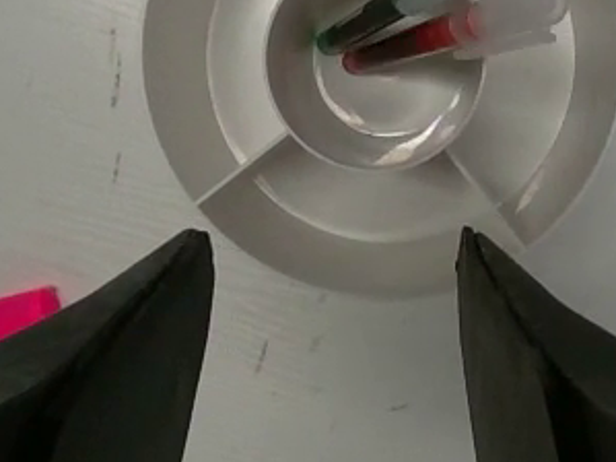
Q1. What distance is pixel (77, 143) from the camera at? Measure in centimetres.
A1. 35.8

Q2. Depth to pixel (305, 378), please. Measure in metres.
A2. 0.364

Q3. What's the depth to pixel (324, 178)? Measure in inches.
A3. 12.7

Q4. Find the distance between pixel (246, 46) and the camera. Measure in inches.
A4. 12.6

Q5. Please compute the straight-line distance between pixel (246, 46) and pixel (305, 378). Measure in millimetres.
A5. 147

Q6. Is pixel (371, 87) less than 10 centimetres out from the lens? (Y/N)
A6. N

